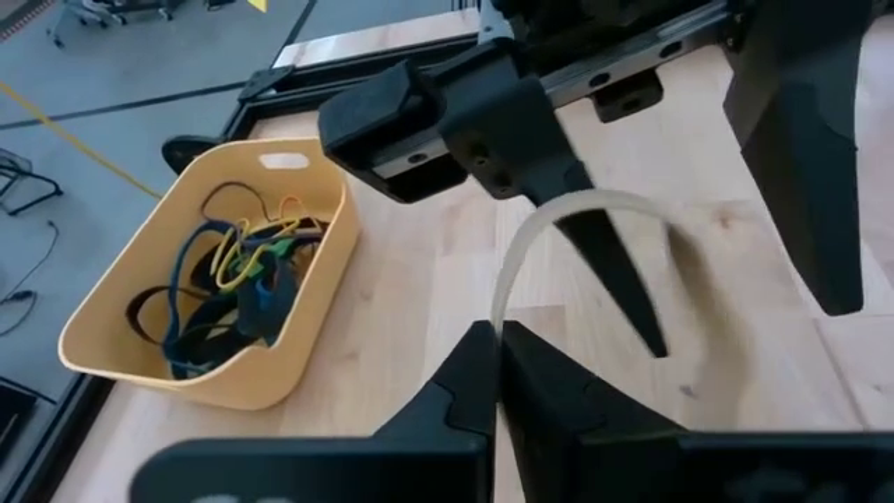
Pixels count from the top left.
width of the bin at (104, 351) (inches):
6.0
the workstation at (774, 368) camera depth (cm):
24.5
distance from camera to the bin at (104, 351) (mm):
286
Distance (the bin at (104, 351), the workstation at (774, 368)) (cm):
40.1
